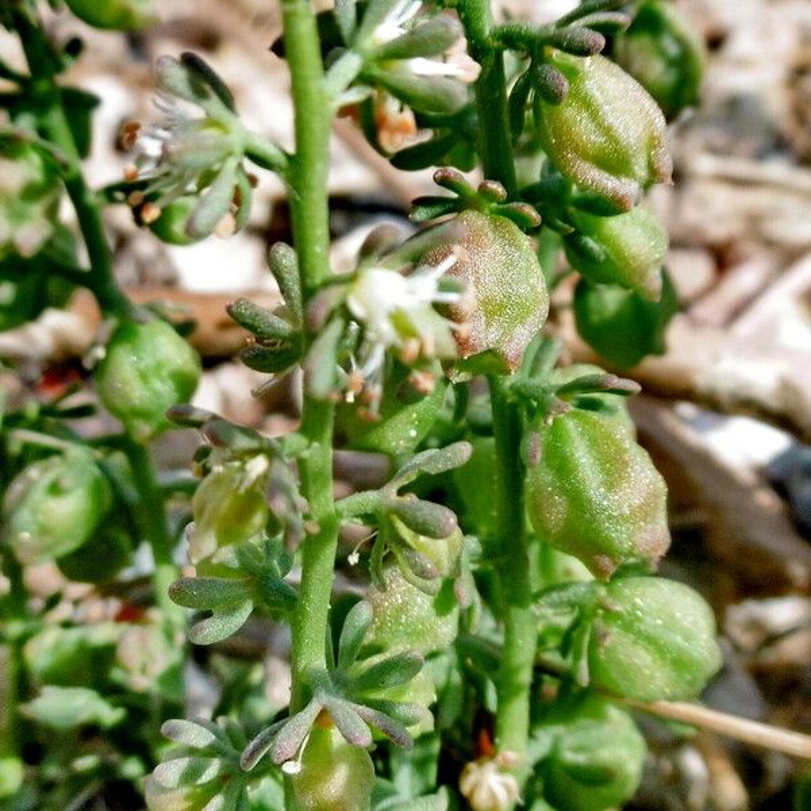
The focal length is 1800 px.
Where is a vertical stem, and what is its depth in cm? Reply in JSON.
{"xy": [100, 285], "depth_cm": 11.8}
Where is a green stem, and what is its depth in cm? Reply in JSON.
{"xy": [514, 577], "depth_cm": 10.5}
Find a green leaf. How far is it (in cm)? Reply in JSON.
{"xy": [72, 708], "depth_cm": 11.9}
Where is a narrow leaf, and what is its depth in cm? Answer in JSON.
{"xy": [293, 733], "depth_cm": 8.9}
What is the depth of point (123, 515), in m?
0.124
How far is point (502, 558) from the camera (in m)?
0.105
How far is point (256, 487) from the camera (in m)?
0.083
